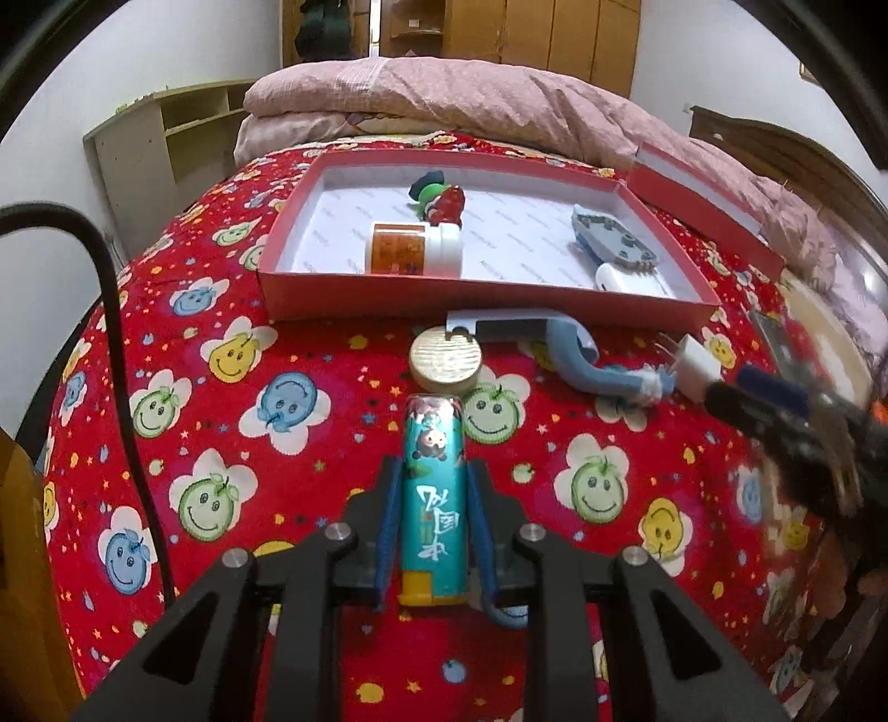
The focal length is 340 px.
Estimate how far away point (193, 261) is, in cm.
18.9
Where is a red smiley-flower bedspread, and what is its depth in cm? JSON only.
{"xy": [267, 422], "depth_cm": 13.2}
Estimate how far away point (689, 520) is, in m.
0.12
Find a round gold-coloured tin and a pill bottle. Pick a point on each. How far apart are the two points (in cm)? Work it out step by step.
Round gold-coloured tin: pixel (447, 364), depth ~ 14.1 cm
Pill bottle: pixel (414, 250), depth ~ 14.1 cm
Gap in the image plane ~ 5.2 cm
Depth gap = 14.1 - 14.1 = 0.0 cm
Distance = sqrt(gap in the image plane**2 + depth gap**2) = sqrt(5.2**2 + 0.0**2) = 5.2 cm
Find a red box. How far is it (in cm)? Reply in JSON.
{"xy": [478, 292], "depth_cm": 14.7}
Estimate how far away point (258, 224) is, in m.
0.21
